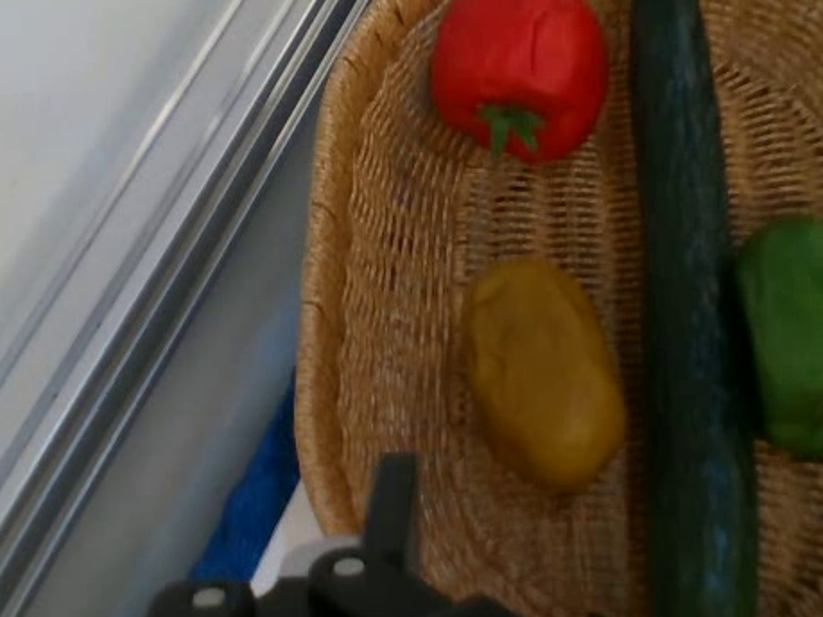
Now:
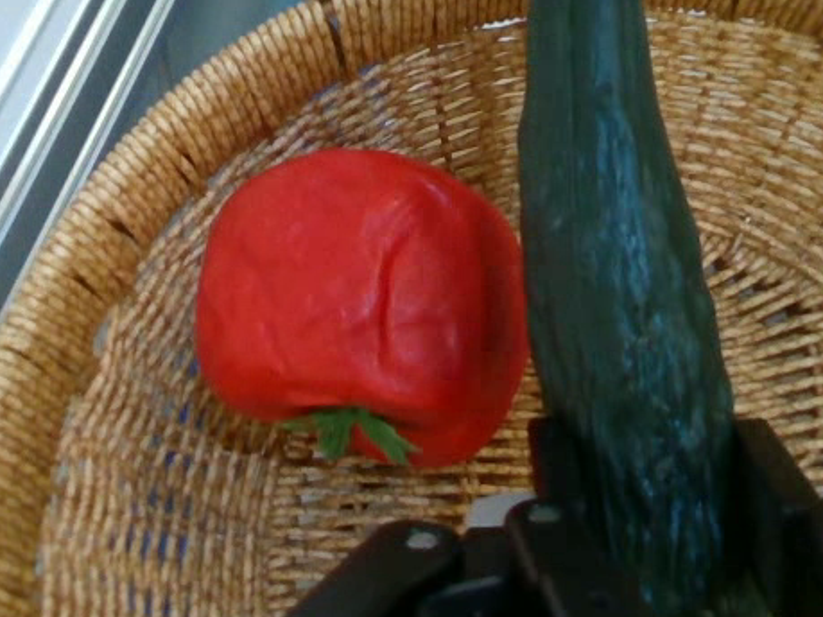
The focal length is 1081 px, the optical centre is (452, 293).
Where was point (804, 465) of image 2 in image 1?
[761, 171]
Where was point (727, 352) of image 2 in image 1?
[723, 113]
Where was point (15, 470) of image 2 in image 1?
[346, 117]
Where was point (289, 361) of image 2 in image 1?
[483, 70]
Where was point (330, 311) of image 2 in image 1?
[506, 45]
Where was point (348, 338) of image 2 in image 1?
[514, 58]
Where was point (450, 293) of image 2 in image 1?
[567, 43]
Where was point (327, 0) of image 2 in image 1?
out of view
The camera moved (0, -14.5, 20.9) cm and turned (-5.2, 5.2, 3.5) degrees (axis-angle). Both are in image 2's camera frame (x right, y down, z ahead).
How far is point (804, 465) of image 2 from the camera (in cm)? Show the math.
In image 1: (761, 171)
Lens distortion: small
Corrected for the turn = (761, 171) rotated by (5.2, -5.2, -3.5) degrees = (650, 58)
Shift in y = 58 - 465 = -407 px
Pixels from centre = 58 - 293 = -235 px
Depth = (focal length * move down - pixels from centre * move ahead) / shift = (1081 * (-14.5) - (-235) * 20.9) / (-407) = (-15674.5 - (-4911.5)) / (-407) = -10763 / (-407) = 26.4 cm
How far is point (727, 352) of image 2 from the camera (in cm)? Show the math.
In image 1: (723, 113)
Lens distortion: small
Corrected for the turn = (723, 113) rotated by (5.2, -5.2, -3.5) degrees = (611, 1)
Shift in y = 1 - 352 = -351 px
Pixels from centre = 1 - 293 = -292 px
Depth = (focal length * move down - pixels from centre * move ahead) / shift = (1081 * (-14.5) - (-292) * 20.9) / (-351) = (-15674.5 - (-6102.8)) / (-351) = -9571.7 / (-351) = 27.3 cm
